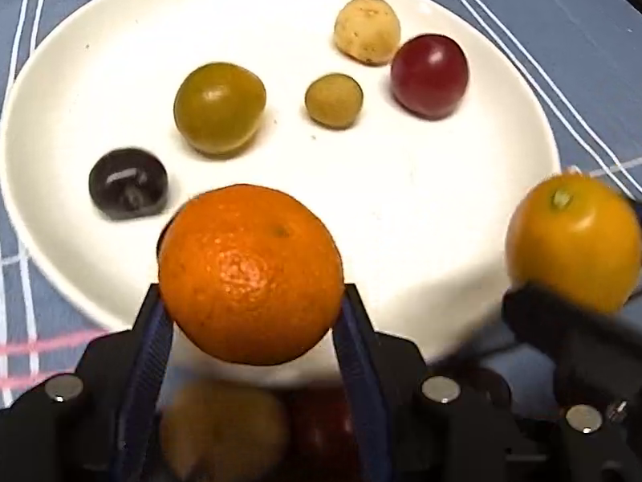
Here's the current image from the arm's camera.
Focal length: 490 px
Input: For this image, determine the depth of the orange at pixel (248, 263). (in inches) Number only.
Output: 3.9
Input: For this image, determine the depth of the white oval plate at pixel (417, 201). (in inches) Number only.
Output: 8.4
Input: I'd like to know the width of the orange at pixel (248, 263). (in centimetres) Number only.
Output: 4.1
